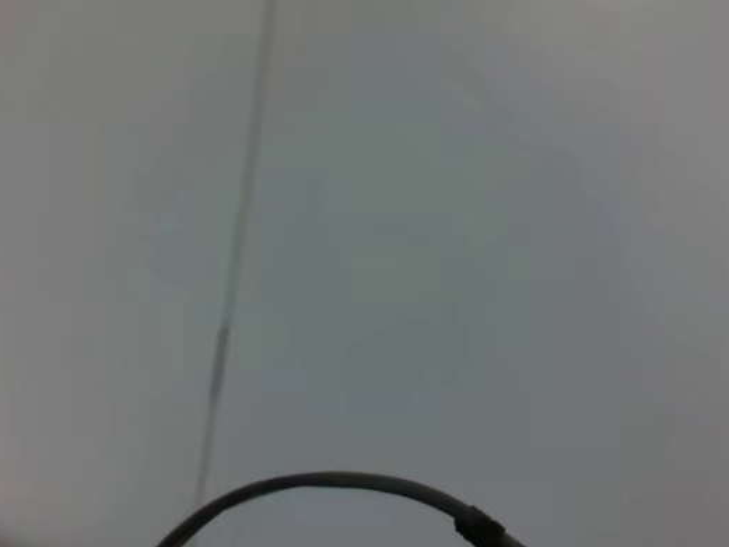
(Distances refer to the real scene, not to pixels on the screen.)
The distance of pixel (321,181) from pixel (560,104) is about 14.2 cm.
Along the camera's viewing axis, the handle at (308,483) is 46.7 cm out.
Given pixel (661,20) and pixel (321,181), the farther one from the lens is pixel (321,181).
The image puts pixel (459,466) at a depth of 41.0 cm.
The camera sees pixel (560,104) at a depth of 38.7 cm.
